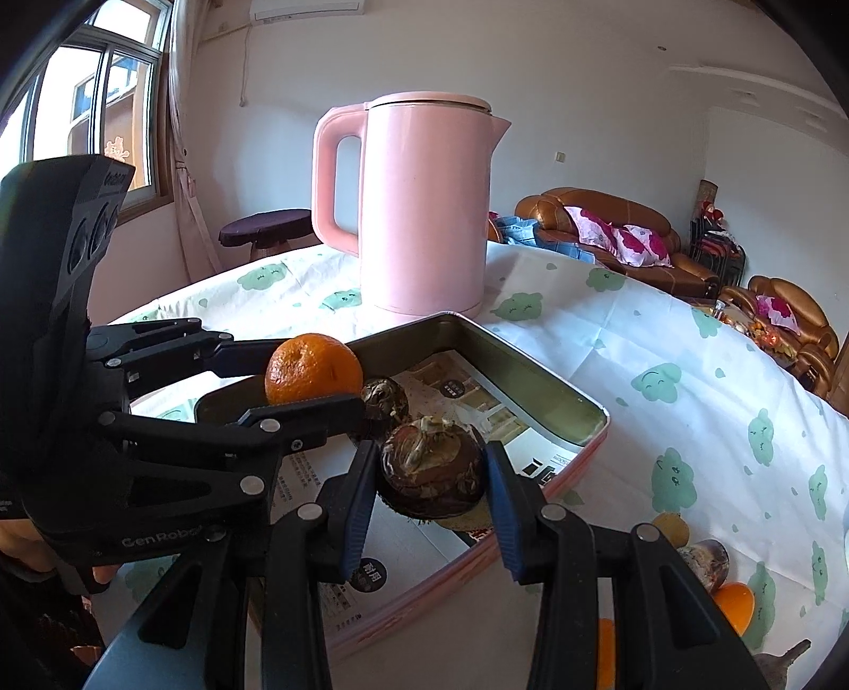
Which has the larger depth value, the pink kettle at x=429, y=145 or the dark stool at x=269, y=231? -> Comparing the pink kettle at x=429, y=145 with the dark stool at x=269, y=231, the object at greater depth is the dark stool.
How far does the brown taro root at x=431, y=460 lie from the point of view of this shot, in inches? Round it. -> In this image, the depth of the brown taro root at x=431, y=460 is roughly 4 in.
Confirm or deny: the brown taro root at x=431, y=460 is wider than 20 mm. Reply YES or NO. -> YES
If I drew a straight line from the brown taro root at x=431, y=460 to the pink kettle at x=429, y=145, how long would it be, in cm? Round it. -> distance from the brown taro root at x=431, y=460 to the pink kettle at x=429, y=145 is roughly 25 cm
